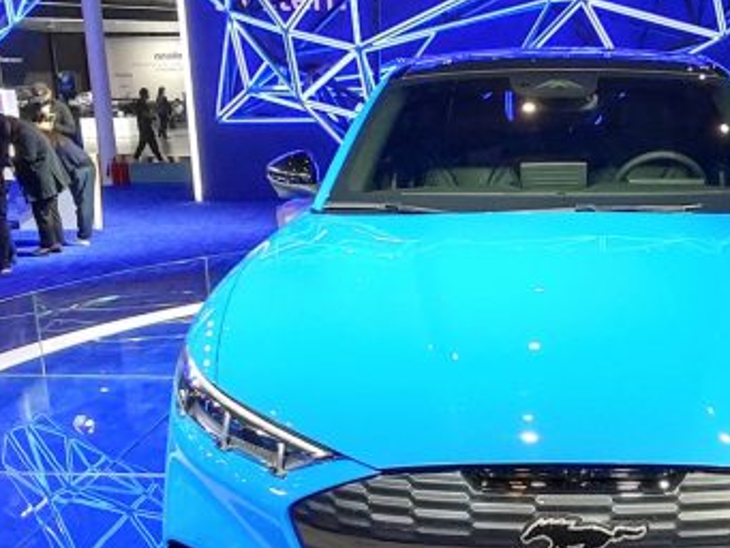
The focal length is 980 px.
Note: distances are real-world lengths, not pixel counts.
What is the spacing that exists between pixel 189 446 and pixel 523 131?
152cm

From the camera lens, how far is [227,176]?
40.7 feet

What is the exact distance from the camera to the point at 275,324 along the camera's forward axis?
194 centimetres

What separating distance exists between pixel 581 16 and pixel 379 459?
9.27m

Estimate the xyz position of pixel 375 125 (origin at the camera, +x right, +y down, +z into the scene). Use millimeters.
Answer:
(50, -432, 2995)

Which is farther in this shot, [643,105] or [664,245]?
[643,105]

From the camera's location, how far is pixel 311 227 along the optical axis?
2567mm

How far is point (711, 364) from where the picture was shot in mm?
1587

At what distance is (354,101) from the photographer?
8.99 m

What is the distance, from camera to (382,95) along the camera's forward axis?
309 centimetres

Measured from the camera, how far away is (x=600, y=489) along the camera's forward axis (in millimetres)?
1443

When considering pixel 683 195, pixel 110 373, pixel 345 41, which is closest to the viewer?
pixel 683 195

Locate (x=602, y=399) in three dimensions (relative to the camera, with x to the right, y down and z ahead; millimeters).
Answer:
(379, 199, 1520)

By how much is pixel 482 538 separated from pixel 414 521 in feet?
0.36

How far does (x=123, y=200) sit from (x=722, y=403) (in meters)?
12.2

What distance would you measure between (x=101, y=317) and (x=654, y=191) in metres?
4.28

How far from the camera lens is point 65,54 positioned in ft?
76.4

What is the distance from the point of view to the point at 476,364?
1654 millimetres

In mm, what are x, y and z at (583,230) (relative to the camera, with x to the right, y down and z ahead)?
(519, -104, 2288)

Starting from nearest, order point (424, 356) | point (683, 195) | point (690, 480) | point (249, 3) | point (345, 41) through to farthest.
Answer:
point (690, 480), point (424, 356), point (683, 195), point (345, 41), point (249, 3)

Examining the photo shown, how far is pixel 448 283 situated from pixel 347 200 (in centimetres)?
78

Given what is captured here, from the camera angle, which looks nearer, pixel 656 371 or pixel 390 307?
pixel 656 371

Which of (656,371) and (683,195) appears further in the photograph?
(683,195)
